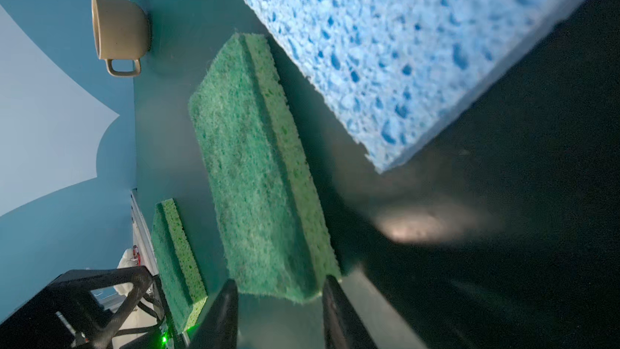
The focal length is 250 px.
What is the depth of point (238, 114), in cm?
12.5
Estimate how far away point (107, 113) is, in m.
0.470
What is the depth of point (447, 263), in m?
0.076
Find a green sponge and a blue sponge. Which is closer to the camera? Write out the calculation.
Green sponge: pixel (269, 213), depth ~ 11.1 cm
Blue sponge: pixel (403, 23), depth ~ 6.5 cm
Comparison: 6.5 < 11.1
Closer to the camera: blue sponge
